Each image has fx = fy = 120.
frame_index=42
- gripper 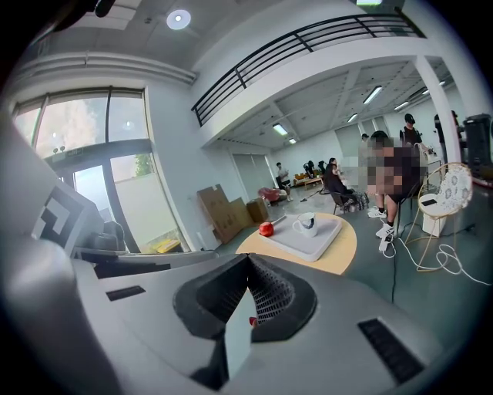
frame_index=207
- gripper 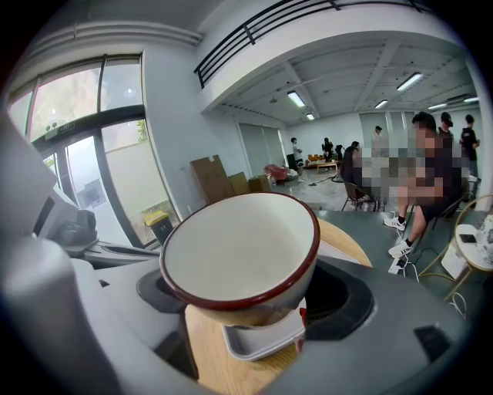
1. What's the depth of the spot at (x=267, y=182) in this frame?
roughly 11.3 feet
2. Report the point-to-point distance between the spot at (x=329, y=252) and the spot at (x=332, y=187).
roughly 11.9 feet
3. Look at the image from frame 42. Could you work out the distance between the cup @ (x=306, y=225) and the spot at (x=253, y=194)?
roughly 13.7 feet
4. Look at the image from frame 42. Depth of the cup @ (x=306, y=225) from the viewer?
roughly 1.5 feet
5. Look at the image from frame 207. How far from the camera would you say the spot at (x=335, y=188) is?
roughly 9.2 feet
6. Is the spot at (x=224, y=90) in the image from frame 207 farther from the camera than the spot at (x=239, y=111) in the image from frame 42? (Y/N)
N
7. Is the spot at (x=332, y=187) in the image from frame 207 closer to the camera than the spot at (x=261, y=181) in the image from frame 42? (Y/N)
Y
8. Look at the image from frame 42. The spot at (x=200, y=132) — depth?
roughly 8.6 feet
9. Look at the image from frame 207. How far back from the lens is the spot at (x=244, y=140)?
roughly 11.8 feet
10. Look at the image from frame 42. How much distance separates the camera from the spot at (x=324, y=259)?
roughly 1.1 feet
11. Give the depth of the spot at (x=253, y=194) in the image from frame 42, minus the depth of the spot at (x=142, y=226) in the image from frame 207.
9.4 feet
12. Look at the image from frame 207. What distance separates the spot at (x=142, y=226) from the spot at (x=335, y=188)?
roughly 15.3 feet
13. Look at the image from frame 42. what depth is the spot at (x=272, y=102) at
roughly 6.5 feet
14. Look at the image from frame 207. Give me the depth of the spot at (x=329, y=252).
roughly 0.7 feet
